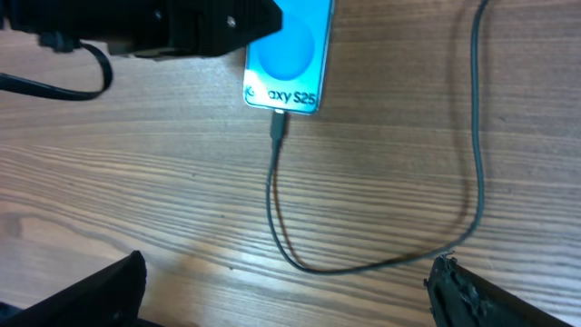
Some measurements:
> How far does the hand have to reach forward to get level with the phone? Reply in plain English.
Approximately 18.8 centimeters.
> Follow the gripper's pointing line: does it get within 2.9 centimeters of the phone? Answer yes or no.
no
